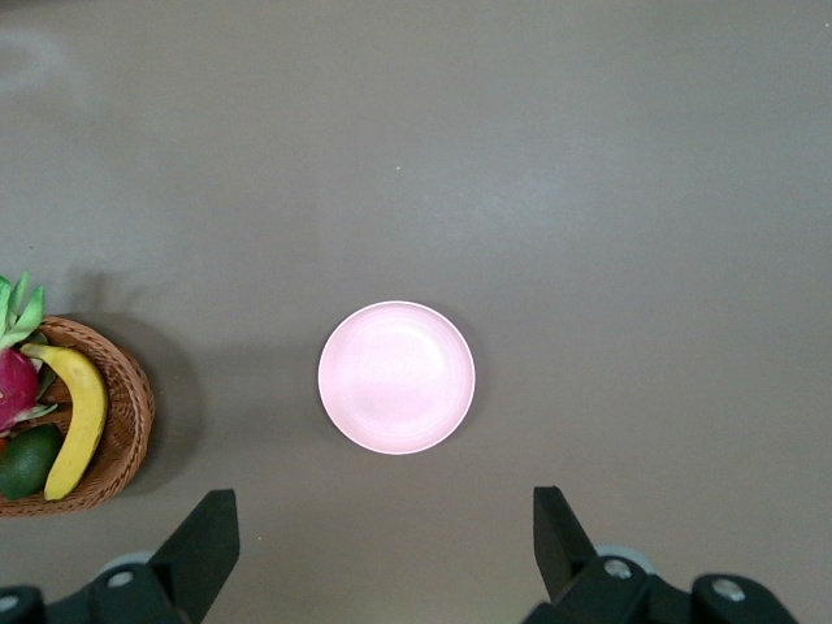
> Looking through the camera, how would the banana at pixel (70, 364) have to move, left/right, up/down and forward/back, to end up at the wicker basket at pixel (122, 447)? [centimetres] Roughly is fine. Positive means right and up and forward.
(3, -11, 5)
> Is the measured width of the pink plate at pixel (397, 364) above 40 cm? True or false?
False.
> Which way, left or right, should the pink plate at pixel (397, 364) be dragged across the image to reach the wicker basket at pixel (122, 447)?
left
